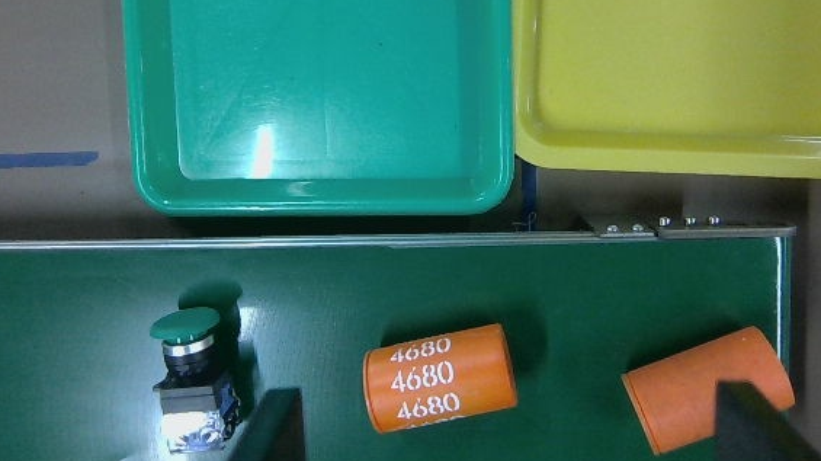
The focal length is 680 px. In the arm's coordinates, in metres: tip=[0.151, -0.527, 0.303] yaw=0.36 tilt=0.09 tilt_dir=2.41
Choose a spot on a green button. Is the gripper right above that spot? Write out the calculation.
Green button: at (188, 326)
Spot straight below the gripper: (494, 242)
Offset right in the image ≈ -0.180 m
Offset up in the image ≈ -0.044 m
Image right, in the arm's axes = (cos(yaw), sin(yaw)) = (cos(0.36), sin(0.36)) = (0.936, 0.352)
Image up, in the arm's axes = (-sin(yaw), cos(yaw)) = (-0.352, 0.936)
Move = offset right × image right + offset up × image up = -0.180 × (0.936, 0.352) + (-0.044) × (-0.352, 0.936) = (-0.153, -0.105) m
Goal = tip + move = (0.151, -0.527) + (-0.153, -0.105) = (-0.002, -0.632) m
Length of the move = √((-0.153)² + (-0.105)²) = 0.186 m
Lined up (within 0.02 m)? 0.186 ≥ 0.02, so no
